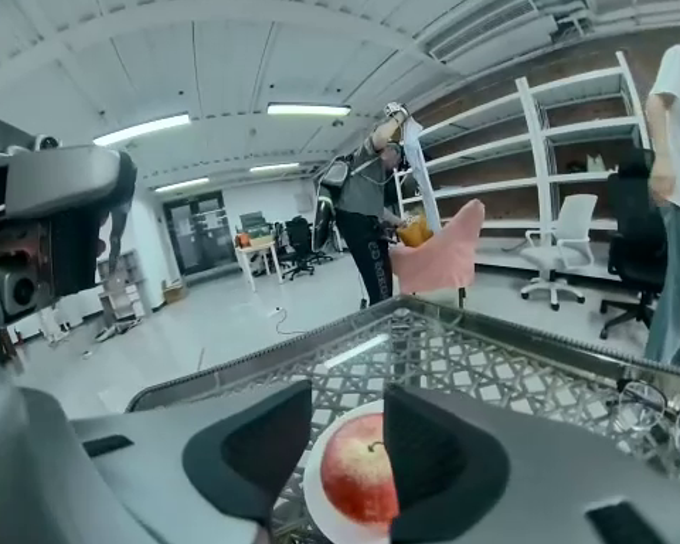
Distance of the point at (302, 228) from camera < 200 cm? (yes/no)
No
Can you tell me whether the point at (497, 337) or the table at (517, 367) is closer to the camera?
table at (517, 367)
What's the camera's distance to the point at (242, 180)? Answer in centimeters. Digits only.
491.4
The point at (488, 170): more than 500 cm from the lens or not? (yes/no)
No
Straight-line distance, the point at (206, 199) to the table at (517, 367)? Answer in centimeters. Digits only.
610.8
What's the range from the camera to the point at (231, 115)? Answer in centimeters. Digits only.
242.2
